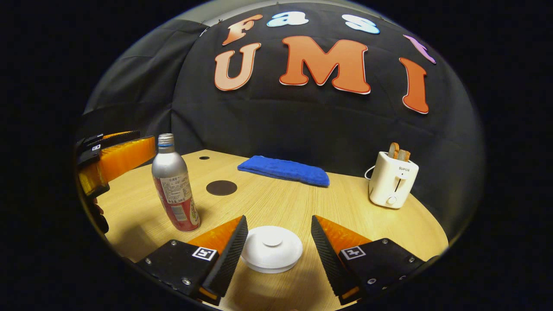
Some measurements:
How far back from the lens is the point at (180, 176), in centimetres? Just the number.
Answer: 17.7
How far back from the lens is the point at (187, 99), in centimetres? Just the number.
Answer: 70.9
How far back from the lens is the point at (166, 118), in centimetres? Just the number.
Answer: 69.8
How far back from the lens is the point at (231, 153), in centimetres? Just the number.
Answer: 74.0
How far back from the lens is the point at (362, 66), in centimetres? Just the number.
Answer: 34.4
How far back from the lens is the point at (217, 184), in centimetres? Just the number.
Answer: 41.6
